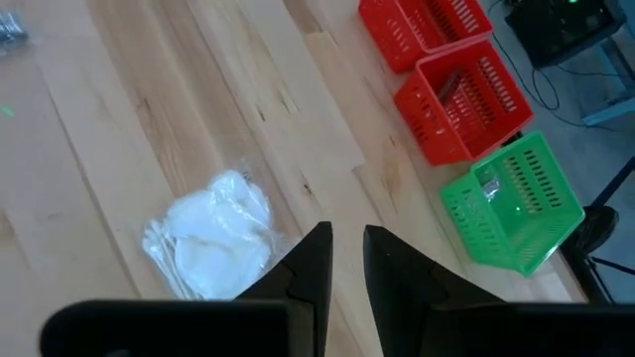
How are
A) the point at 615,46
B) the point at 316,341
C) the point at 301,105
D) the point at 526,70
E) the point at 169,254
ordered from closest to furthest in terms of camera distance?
the point at 316,341, the point at 169,254, the point at 301,105, the point at 526,70, the point at 615,46

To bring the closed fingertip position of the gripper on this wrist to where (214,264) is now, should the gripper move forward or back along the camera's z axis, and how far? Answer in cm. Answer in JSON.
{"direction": "forward", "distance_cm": 9.8}

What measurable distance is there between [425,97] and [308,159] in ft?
0.440

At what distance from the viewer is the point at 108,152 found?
224 mm

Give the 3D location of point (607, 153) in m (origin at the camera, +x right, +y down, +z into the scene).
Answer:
(2.355, -0.219, 2.609)

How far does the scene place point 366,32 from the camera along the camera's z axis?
0.380 m

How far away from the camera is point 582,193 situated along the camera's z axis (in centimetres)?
227.9

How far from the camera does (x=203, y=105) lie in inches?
10.43

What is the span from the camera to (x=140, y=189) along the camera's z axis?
22.6 cm

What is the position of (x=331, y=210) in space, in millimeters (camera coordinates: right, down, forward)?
(12, 27, 289)

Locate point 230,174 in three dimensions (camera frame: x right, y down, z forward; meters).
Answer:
(-0.063, -0.004, 0.230)

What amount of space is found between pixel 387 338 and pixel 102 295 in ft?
0.639

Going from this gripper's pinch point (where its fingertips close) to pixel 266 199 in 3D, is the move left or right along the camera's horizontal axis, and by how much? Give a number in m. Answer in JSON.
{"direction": "left", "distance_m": 0.049}

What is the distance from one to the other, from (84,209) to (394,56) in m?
0.325

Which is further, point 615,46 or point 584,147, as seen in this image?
point 615,46

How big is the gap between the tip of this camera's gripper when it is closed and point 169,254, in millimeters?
145

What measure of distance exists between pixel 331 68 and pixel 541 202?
307mm

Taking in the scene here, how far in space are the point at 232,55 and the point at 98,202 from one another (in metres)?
0.165

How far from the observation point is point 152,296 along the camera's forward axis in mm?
210

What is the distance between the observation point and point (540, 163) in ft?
1.272

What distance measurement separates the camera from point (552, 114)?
2431mm

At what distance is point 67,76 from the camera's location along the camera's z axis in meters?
0.226

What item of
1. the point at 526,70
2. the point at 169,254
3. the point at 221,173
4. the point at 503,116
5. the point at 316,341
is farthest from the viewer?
the point at 526,70

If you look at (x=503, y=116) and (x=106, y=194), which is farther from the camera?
(x=503, y=116)

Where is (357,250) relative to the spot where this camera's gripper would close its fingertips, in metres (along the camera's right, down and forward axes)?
(0.024, 0.044, 0.180)

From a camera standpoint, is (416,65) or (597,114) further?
(597,114)

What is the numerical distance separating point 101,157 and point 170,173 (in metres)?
0.045
